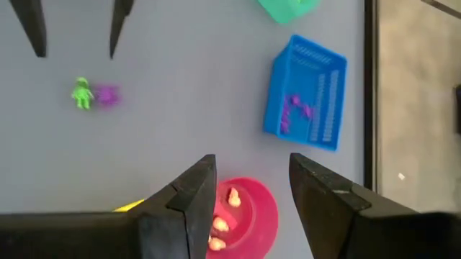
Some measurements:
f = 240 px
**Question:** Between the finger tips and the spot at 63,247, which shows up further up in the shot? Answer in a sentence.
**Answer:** In the shot, the finger tips appear further up.

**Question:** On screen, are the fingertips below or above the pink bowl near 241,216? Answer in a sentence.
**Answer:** The fingertips appear above the pink bowl near 241,216 in the picture.

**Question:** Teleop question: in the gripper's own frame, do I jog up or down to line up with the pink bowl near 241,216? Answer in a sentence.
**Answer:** To aim directly at the pink bowl near 241,216, the end effector must shift, in its own frame, down.

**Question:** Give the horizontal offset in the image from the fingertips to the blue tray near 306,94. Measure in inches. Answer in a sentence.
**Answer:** The lateral move that lines the hand up with the blue tray near 306,94 is 4.6 in to the right.

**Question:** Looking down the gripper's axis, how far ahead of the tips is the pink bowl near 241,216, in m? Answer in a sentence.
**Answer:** For the fingertips to be even with the pink bowl near 241,216, the arm must advance 0.177 m.

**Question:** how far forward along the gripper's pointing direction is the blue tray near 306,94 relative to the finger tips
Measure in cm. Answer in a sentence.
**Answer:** The forward offset of the blue tray near 306,94 from the gripper's fingertips along the gripper's axis is 30.1 cm.

